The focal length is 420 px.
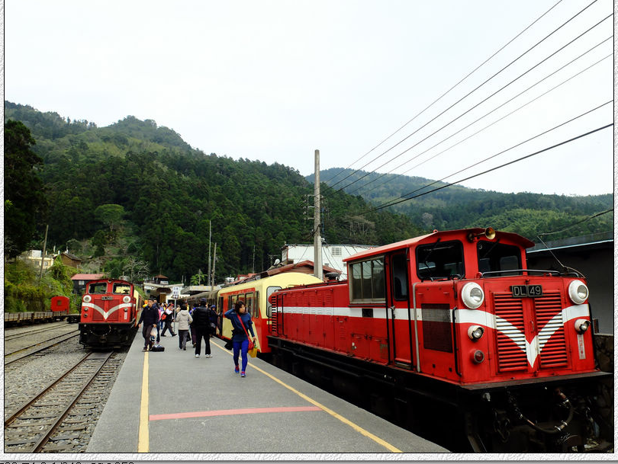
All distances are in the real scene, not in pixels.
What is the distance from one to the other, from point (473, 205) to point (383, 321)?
1409 inches

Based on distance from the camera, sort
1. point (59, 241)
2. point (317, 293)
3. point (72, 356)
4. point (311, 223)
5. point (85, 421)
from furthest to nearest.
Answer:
point (59, 241), point (311, 223), point (72, 356), point (317, 293), point (85, 421)

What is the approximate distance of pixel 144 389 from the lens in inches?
322

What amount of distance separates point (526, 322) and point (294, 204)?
66.5m

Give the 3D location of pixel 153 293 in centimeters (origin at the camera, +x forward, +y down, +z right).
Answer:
(6342, 942, -2363)

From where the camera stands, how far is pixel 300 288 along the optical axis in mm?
12014

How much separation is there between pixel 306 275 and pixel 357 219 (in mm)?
25290

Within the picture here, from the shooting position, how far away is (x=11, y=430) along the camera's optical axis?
266 inches

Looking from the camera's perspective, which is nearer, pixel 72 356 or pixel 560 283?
pixel 560 283

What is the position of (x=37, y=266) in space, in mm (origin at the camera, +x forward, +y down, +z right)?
(35837, 2958, -23407)

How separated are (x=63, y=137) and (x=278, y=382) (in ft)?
50.1

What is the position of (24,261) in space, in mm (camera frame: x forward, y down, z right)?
(28605, 2046, -19524)

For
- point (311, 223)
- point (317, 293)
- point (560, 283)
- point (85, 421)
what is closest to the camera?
point (560, 283)

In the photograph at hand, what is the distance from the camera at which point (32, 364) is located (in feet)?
44.1

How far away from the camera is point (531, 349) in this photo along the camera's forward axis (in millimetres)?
5267

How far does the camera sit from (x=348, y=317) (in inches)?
327

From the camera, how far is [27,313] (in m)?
29.4

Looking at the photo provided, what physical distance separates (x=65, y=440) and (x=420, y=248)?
6.12 meters

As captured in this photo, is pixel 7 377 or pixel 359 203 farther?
pixel 359 203

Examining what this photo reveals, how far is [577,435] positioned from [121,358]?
15.0m

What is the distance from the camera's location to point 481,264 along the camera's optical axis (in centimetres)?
621

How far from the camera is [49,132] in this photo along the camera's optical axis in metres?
14.2

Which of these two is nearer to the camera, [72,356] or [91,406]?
[91,406]
